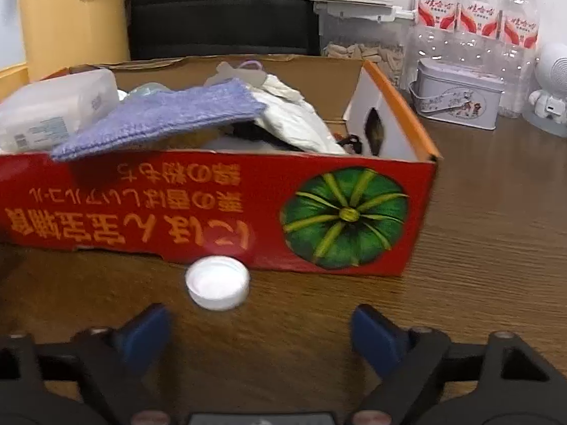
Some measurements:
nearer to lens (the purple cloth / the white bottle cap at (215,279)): purple cloth
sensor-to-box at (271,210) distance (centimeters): 17.3
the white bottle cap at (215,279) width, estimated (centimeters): 3.0
